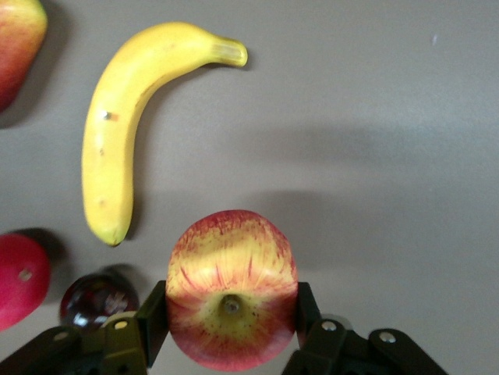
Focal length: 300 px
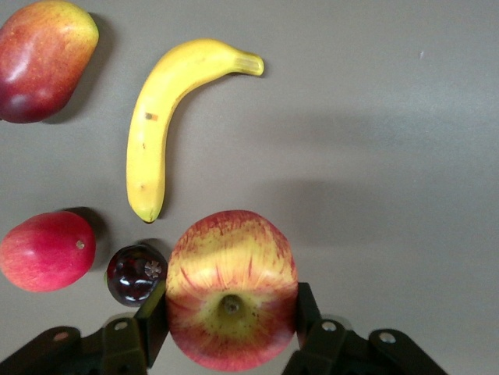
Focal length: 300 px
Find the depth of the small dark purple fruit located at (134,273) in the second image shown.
28.8 cm

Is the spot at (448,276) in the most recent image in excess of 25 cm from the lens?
Yes

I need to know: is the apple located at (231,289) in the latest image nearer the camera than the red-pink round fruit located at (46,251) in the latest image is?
Yes

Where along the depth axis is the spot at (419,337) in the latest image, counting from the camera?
35.6 cm

